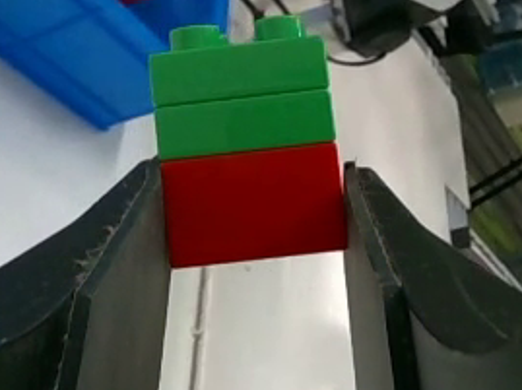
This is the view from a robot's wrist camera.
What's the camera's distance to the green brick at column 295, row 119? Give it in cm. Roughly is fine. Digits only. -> 13
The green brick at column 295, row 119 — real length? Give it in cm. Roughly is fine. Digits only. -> 3
